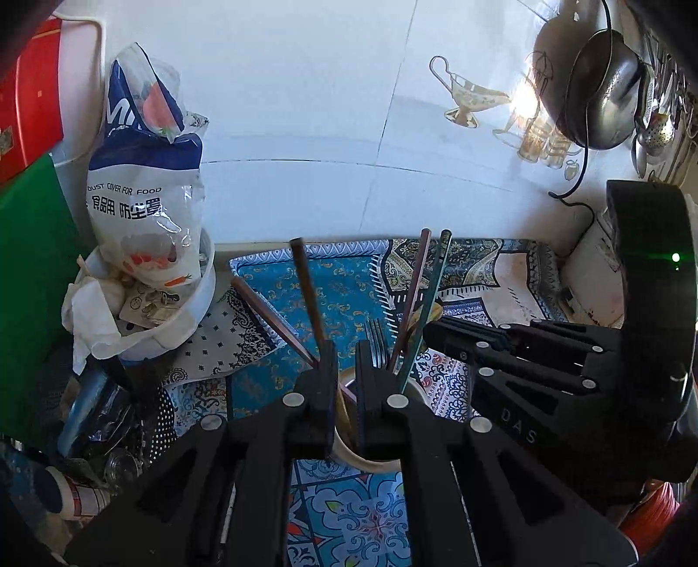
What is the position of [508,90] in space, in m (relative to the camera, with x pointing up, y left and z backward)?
(0.249, -0.207, -0.236)

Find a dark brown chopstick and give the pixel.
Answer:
[308,292]

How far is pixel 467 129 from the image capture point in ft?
0.932

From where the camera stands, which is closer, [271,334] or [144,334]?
[144,334]

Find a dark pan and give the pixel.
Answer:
(607,100)

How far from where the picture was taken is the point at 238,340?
301mm

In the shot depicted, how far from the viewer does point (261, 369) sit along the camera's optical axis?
292 millimetres

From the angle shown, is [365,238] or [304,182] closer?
[304,182]

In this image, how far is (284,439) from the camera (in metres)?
0.062

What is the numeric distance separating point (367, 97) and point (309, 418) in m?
0.297

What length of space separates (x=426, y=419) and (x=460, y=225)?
1.320ft

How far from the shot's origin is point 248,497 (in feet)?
0.134

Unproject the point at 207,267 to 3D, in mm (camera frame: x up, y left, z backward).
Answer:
(14, 145, -247)

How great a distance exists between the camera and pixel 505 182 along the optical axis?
1.168ft

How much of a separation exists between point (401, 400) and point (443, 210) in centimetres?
36.2

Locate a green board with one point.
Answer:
[31, 262]

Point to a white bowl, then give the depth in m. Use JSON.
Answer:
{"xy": [196, 314], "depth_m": 0.234}

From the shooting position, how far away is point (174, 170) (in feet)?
0.526

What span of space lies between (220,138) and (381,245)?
0.858 feet

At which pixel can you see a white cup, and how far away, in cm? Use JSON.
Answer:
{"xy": [349, 454], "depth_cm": 16.8}

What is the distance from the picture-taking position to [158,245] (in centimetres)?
19.1

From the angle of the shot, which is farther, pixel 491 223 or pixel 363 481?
pixel 491 223
